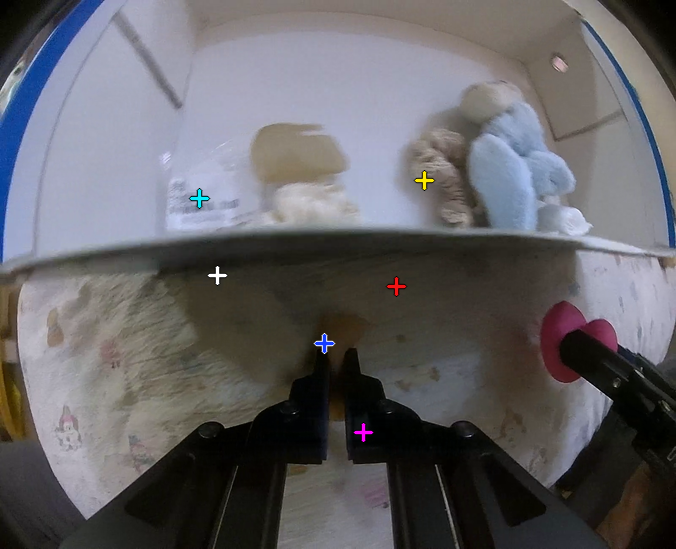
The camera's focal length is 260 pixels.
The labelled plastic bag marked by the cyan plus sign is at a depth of 10.7 centimetres.
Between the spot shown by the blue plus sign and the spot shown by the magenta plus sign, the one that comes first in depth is the spot shown by the magenta plus sign.
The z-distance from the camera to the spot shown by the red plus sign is 12.3 centimetres.
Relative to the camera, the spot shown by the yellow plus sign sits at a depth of 12.7 centimetres.
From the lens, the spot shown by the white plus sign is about 11.3 centimetres away.
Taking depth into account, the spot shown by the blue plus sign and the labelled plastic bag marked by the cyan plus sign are 9.1 centimetres apart.
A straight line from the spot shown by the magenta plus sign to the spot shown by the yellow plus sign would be 12.3 centimetres long.
